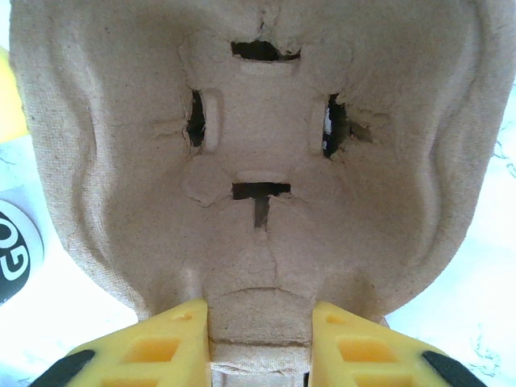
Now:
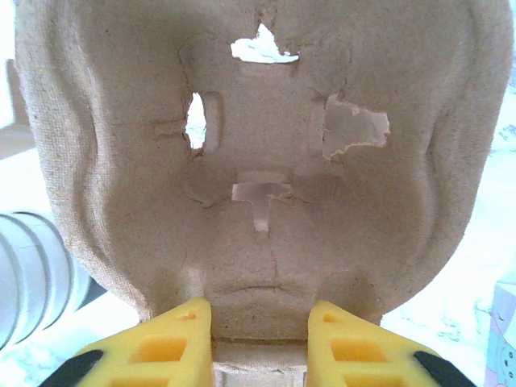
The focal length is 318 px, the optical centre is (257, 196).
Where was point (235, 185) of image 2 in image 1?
moved
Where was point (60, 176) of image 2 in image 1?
moved
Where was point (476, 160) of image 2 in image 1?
moved
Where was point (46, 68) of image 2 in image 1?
moved
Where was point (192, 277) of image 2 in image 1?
moved
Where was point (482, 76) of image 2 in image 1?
moved
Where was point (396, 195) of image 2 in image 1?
moved
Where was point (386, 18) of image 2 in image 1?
moved
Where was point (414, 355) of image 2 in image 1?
on the gripper
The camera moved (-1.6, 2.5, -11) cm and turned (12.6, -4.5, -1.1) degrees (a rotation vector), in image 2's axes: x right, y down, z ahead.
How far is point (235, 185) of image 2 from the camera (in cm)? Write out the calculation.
In image 1: it moved, so can't triangulate
Depth ~ 11.2 cm
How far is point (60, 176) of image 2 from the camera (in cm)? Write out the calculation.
In image 1: it moved, so can't triangulate
Depth ~ 7.4 cm
